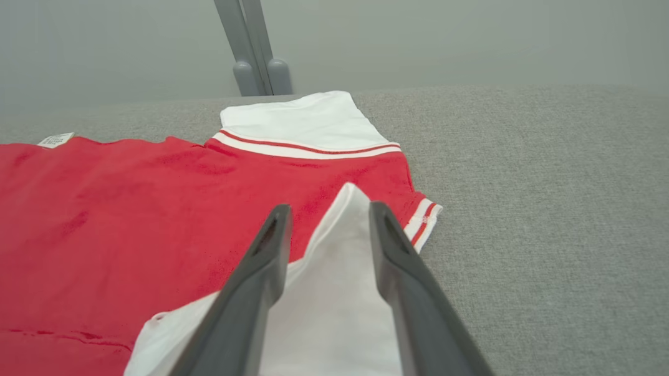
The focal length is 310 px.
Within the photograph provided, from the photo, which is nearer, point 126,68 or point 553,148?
point 553,148

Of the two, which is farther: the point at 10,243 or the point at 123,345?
the point at 10,243

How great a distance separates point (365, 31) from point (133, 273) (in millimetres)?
505

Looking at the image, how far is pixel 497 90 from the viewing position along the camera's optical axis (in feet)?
1.062

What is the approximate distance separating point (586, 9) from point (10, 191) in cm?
78.9

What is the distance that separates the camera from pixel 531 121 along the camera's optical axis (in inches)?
11.39

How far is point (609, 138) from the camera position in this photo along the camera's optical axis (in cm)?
27.5

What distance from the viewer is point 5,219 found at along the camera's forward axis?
0.764ft

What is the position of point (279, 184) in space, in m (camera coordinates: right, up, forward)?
(-0.044, 0.002, 0.242)

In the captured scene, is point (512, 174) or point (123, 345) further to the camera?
point (512, 174)

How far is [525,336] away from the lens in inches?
7.10

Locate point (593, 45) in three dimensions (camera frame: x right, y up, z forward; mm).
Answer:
(453, 249, 542)

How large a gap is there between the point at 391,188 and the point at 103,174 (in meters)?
0.237

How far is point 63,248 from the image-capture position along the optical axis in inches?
8.45

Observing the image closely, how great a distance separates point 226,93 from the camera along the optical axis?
2.112 feet

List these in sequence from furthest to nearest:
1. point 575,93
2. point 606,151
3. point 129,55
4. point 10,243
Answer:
point 129,55
point 575,93
point 606,151
point 10,243

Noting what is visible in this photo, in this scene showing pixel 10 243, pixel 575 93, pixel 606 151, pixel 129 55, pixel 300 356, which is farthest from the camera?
pixel 129 55

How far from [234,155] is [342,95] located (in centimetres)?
13.5

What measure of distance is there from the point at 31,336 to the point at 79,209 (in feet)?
0.321

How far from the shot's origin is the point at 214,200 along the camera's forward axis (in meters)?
0.234

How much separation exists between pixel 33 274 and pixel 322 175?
0.220m

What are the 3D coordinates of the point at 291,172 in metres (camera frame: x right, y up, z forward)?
(-0.035, 0.013, 0.248)

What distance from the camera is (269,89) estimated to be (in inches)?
25.23
